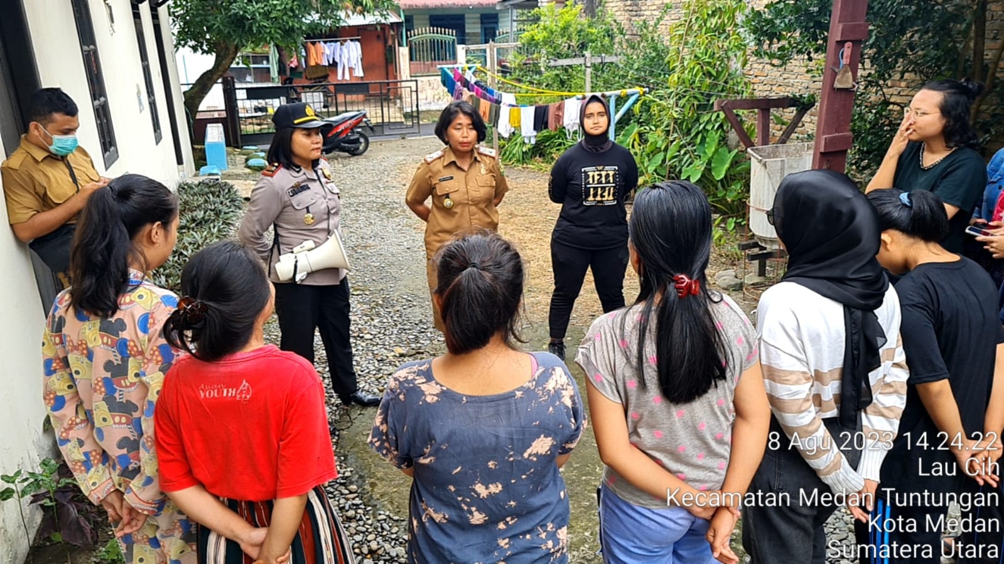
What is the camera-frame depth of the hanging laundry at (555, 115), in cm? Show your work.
Edge pixels: (556, 102), (554, 131)
True size across the view: about 33.1 cm
Size in pixels = sqrt((556 - 554)^2 + (131 - 102)^2) = 29 px
Focal length: about 660 px
Distance = focal length * true size / size in pixels = 660 * 33.1 / 29 = 753.3 cm
